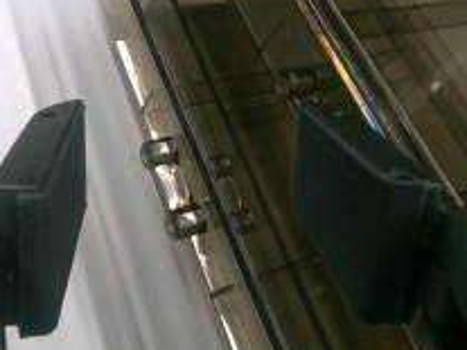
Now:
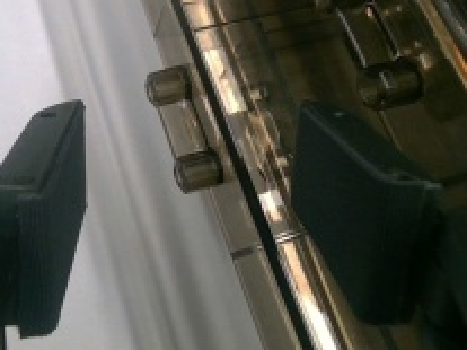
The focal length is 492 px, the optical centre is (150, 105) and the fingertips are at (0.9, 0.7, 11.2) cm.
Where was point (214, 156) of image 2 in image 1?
[199, 210]
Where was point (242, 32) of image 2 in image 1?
[203, 114]
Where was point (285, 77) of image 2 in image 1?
[244, 149]
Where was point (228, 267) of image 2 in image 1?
[205, 308]
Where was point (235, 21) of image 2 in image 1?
[201, 103]
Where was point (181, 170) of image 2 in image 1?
[173, 220]
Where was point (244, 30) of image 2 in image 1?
[205, 112]
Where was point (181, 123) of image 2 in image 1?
[170, 183]
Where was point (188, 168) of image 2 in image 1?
[179, 218]
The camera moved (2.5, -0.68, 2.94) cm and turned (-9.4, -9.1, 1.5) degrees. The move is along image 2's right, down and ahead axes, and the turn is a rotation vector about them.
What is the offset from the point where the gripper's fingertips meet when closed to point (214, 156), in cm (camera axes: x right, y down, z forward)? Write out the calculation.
In image 1: (199, 210)
Lens distortion: small
Corrected for the turn = (199, 210) rotated by (9.4, 9.1, -1.5) degrees = (280, 127)
Shift in x = 280 - 214 = 66 px
Pixels from centre = 280 - 150 = 130 px
Depth = (focal length * move right - pixels from centre * move ahead) / shift = (492 * 2.5 - 130 * 2.94) / 66 = (1230 - 382.2) / 66 = 847.8 / 66 = 12.8 cm
Right of the camera = (x - centre x) * depth / focal length = (214 - 150) * 12.8 / 492 = 1.7 cm
Down from the camera = (y - centre y) * depth / focal length = (156 - 105) * 12.8 / 492 = 1.3 cm
From the fingertips = (right, down, depth) - fingertips = (1.7, 1.3, 12.8) - (0.9, 0.7, 11.2) = (0.8, 0.6, 1.6) cm
Is that point where the fingertips would close? maybe
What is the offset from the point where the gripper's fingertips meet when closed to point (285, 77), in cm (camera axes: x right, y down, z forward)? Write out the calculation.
In image 1: (244, 149)
Lens distortion: small
Corrected for the turn = (244, 149) rotated by (9.4, 9.1, -1.5) degrees = (328, 64)
Shift in x = 328 - 285 = 43 px
Pixels from centre = 328 - 150 = 178 px
Depth = (focal length * move right - pixels from centre * move ahead) / shift = (492 * 2.5 - 178 * 2.94) / 43 = (1230 - 523.32) / 43 = 706.68 / 43 = 16.4 cm
Right of the camera = (x - centre x) * depth / focal length = (285 - 150) * 16.4 / 492 = 4.5 cm
Down from the camera = (y - centre y) * depth / focal length = (77 - 105) * 16.4 / 492 = -0.9 cm
From the fingertips = (right, down, depth) - fingertips = (4.5, -0.9, 16.4) - (0.9, 0.7, 11.2) = (3.6, -1.6, 5.2) cm
Is that point where the fingertips would close? no
